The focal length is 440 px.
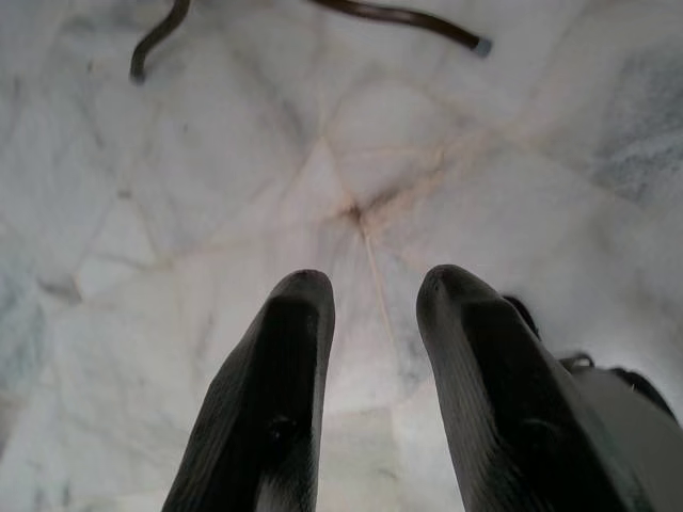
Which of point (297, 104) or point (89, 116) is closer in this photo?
point (297, 104)

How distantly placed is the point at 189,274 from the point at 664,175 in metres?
0.78

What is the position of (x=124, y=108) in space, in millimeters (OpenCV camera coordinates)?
(-440, -300, 872)

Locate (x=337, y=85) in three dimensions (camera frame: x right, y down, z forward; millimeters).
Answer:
(-9, -296, 748)

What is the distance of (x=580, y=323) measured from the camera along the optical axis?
2.011ft

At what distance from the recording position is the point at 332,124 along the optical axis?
0.74 m

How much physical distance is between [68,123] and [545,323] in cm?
98.2

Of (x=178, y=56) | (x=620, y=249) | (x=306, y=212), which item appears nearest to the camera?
(x=620, y=249)

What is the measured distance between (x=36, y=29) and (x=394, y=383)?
3.425 feet

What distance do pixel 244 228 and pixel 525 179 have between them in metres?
0.47

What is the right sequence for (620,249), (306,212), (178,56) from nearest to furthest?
1. (620,249)
2. (306,212)
3. (178,56)

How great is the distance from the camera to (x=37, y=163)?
3.019 feet

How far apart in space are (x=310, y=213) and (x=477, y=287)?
0.65 m

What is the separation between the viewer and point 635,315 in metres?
0.59

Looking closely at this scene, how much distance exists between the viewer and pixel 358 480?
0.69 metres

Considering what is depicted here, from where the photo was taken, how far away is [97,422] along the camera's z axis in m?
0.85

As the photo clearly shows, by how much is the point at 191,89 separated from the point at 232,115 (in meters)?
0.11

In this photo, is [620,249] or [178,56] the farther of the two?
[178,56]

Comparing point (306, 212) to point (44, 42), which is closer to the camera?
point (306, 212)

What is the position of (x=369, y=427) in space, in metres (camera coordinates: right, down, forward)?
(0.042, 0.270, 0.691)

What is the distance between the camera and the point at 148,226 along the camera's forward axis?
0.84 metres

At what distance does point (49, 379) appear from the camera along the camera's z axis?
2.925 ft

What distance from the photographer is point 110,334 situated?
0.86 meters
